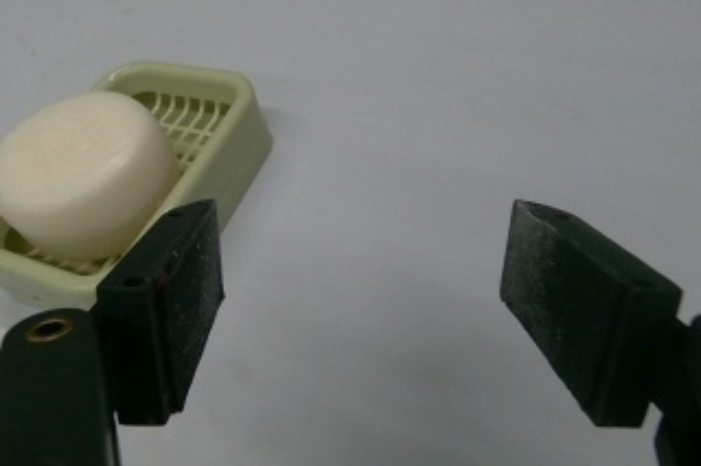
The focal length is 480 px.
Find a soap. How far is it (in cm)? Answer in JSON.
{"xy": [79, 169], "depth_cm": 16.4}
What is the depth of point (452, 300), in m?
0.173
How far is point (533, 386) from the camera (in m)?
0.152
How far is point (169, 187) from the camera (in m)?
0.181
